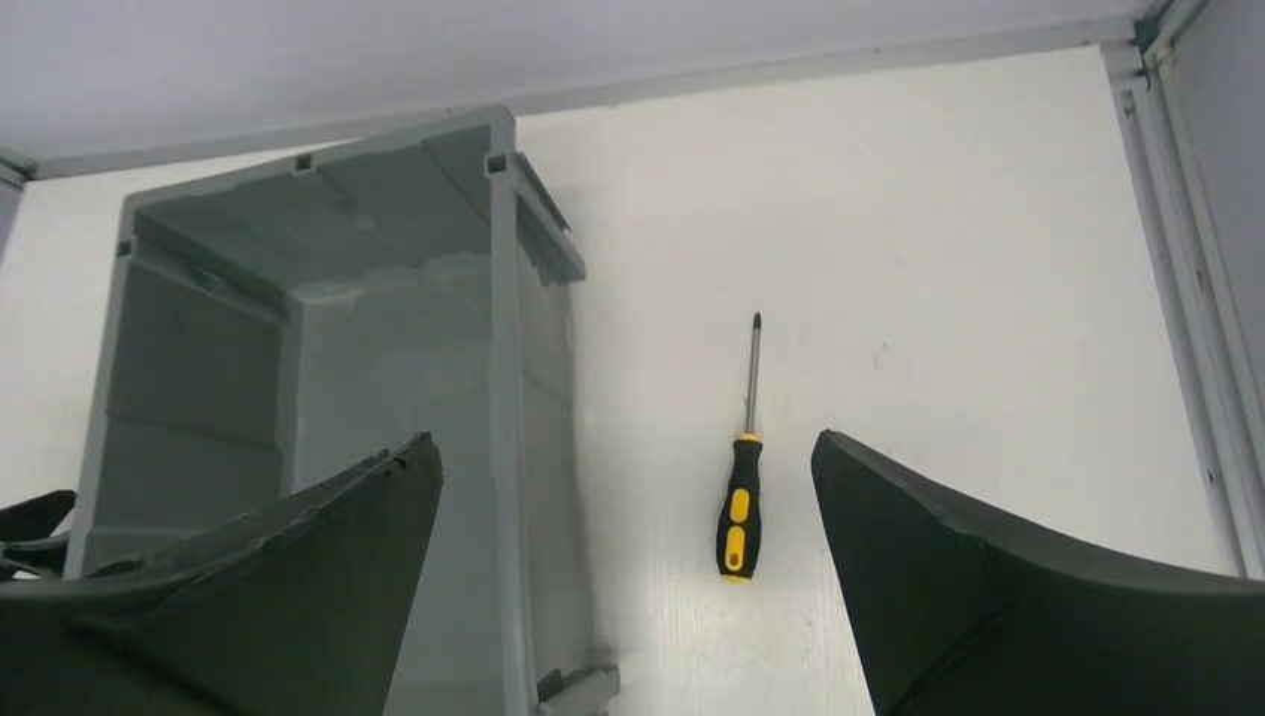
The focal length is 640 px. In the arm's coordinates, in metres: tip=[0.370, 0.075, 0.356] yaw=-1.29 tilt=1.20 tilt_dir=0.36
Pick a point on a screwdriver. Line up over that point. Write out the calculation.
Screwdriver: pixel (739, 504)
Spot straight below the gripper: (724, 521)
Gap right in the image: about 0.011 m
Gap up in the image: about 0.012 m
Image right, in the arm's axes = (cos(yaw), sin(yaw)) = (cos(-1.29), sin(-1.29)) = (0.277, -0.961)
Image up, in the arm's axes = (-sin(yaw), cos(yaw)) = (0.961, 0.277)
Move = gap right * image right + gap up * image up = 0.011 * (0.277, -0.961) + 0.012 * (0.961, 0.277) = (0.015, -0.007) m
Target = tip + move = (0.370, 0.075) + (0.015, -0.007) = (0.385, 0.068) m
Distance to move = sqrt(0.015^2 + (-0.007)^2) = 0.017 m
Lined up already (within 0.02 m)? 0.017 < 0.02, so yes
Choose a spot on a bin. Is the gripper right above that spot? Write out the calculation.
Bin: pixel (507, 433)
Spot straight below the gripper: (724, 521)
Gap right in the image: about -0.101 m
Gap up in the image: about 0.039 m
Image right, in the arm's axes = (cos(yaw), sin(yaw)) = (cos(-1.29), sin(-1.29)) = (0.277, -0.961)
Image up, in the arm's axes = (-sin(yaw), cos(yaw)) = (0.961, 0.277)
Move = gap right * image right + gap up * image up = -0.101 * (0.277, -0.961) + 0.039 * (0.961, 0.277) = (0.010, 0.108) m
Target = tip + move = (0.370, 0.075) + (0.010, 0.108) = (0.380, 0.183) m
Distance to move = sqrt(0.010^2 + 0.108^2) = 0.108 m
Lined up (within 0.02 m)? 0.108 >= 0.02, so no
